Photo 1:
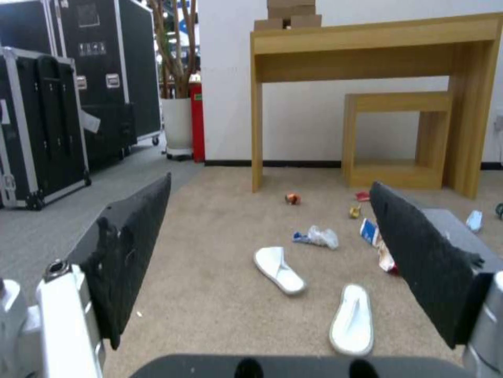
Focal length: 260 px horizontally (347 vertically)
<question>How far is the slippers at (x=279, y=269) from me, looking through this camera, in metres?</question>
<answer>~0.93 metres</answer>
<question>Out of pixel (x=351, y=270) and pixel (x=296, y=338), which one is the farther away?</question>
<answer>Pixel (x=351, y=270)</answer>
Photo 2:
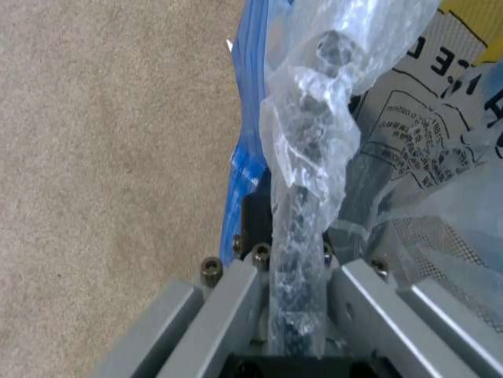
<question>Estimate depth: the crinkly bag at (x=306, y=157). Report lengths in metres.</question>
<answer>~0.09 metres</answer>
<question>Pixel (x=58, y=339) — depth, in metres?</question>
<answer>~0.37 metres</answer>
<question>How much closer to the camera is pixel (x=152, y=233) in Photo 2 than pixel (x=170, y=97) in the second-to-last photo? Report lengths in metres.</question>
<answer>2.61 metres</answer>
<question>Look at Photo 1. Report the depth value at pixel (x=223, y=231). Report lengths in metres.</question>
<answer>~1.26 metres</answer>
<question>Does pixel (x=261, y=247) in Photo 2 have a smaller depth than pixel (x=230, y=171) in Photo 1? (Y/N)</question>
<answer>Y</answer>
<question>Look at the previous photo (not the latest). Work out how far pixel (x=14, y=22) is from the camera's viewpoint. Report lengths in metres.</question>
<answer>~2.77 metres</answer>
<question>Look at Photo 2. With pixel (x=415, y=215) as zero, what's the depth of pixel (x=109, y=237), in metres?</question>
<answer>~0.10 metres</answer>
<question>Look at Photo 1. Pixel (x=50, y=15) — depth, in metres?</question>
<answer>~2.69 metres</answer>
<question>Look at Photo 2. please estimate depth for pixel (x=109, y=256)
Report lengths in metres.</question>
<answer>~0.36 metres</answer>
